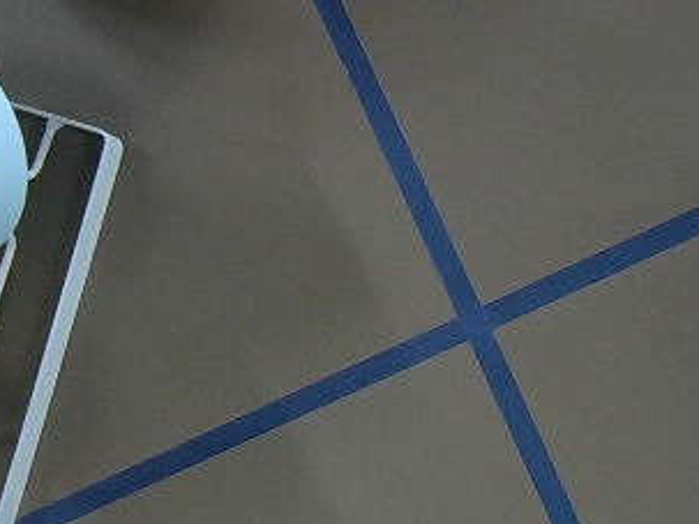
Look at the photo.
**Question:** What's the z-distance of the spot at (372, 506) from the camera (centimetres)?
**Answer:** ~40.8 cm.

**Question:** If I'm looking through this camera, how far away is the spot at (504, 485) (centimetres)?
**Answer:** ~39.8 cm.

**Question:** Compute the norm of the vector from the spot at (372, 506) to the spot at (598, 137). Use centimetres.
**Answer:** ~16.5 cm.

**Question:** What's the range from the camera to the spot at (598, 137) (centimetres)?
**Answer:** ~40.3 cm.

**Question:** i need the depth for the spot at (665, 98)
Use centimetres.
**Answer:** ~39.9 cm.

